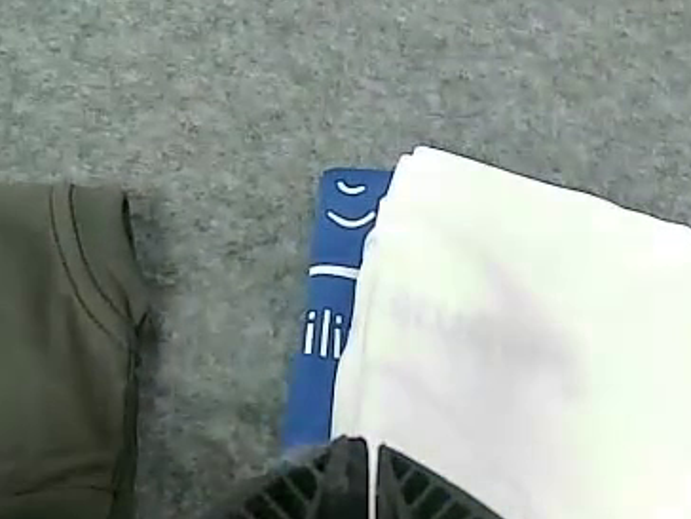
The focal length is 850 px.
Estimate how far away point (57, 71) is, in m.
0.37
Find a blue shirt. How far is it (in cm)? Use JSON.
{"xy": [342, 248], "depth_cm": 35.1}
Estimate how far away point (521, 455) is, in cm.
31.1
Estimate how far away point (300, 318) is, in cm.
36.4
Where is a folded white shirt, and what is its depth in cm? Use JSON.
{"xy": [545, 383], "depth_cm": 31.9}
